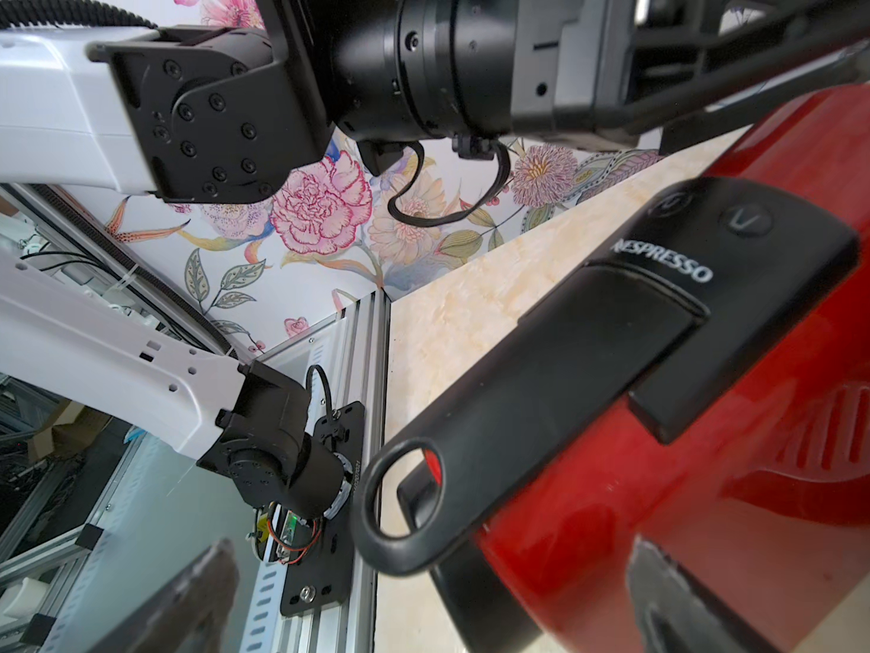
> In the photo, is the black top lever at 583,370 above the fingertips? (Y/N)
Y.
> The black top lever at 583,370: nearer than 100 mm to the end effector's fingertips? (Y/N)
Y.
